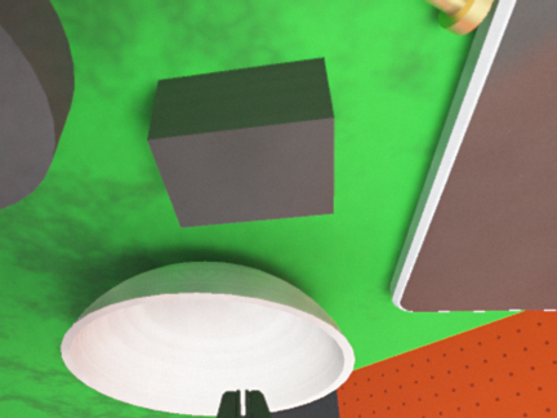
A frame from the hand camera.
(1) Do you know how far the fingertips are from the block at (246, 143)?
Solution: About 5.8 cm.
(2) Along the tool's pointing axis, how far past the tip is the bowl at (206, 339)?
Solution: About 7.4 cm.
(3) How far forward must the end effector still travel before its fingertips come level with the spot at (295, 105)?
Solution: About 1.5 cm.
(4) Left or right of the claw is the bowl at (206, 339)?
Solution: Left.
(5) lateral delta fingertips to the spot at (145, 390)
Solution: Left: 3.6 cm.
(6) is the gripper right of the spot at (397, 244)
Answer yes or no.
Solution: No.
